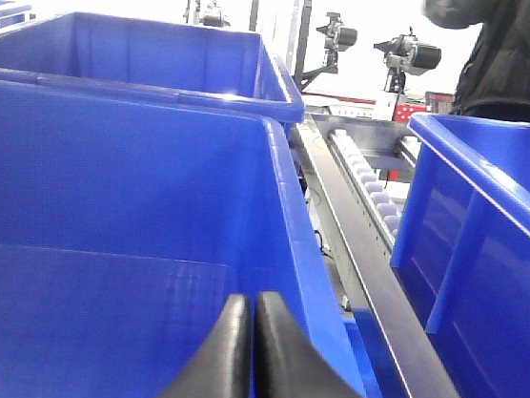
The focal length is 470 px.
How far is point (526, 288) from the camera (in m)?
0.31
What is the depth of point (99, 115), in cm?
40.5
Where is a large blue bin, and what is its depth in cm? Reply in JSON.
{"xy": [169, 62], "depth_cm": 86.2}
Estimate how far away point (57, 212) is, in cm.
44.6
